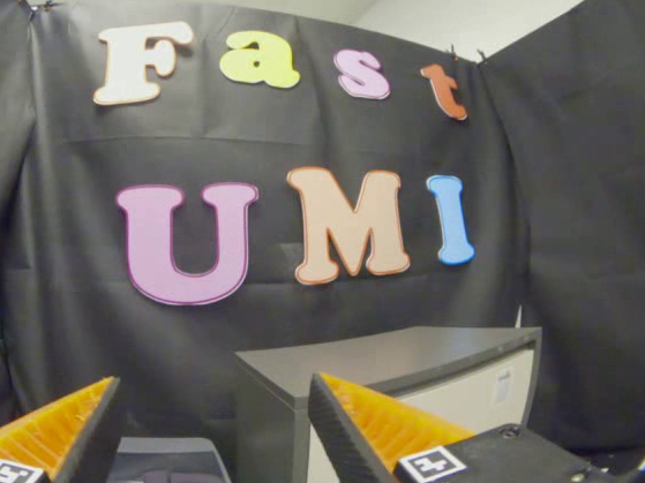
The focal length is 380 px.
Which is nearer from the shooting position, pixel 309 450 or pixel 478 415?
pixel 309 450

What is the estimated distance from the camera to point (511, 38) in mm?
1392

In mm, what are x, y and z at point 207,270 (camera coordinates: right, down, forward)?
(-235, 70, 752)

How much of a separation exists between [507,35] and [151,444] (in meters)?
2.13

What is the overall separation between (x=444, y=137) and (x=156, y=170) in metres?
0.93

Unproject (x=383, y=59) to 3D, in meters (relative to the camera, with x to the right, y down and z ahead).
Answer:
(0.257, -0.718, 1.190)

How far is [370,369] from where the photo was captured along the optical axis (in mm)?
398

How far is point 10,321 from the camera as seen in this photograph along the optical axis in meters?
0.54

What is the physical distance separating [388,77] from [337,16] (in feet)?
6.18

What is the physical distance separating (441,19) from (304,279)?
2.01 metres

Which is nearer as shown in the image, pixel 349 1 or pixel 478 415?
pixel 478 415

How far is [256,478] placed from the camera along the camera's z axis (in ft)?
1.38

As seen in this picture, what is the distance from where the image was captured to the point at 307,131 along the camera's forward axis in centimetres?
93.3

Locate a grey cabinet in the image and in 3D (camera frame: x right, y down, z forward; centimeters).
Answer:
[395,359], at (9.6, 16.2, 44.1)

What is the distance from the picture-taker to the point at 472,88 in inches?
55.30

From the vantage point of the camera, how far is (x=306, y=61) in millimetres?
1014

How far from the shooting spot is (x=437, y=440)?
95mm

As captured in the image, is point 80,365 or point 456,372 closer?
point 456,372
